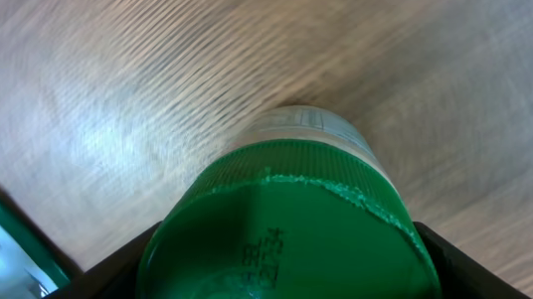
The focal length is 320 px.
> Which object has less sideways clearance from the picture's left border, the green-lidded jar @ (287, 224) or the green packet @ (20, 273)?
the green packet
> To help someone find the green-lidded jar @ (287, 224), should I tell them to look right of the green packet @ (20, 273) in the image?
yes
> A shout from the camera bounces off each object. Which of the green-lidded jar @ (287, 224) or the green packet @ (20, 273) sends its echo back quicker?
the green-lidded jar
